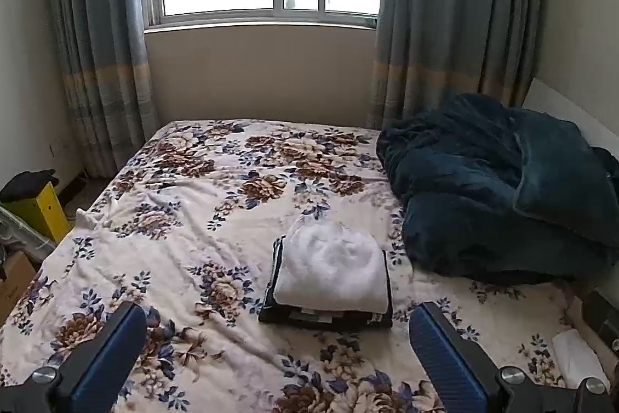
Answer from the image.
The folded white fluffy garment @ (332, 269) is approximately 0.26 m in width.
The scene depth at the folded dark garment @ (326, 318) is 0.72 m.
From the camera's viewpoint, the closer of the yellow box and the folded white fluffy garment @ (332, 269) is the folded white fluffy garment.
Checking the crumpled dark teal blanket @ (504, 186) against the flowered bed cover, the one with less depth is the flowered bed cover.
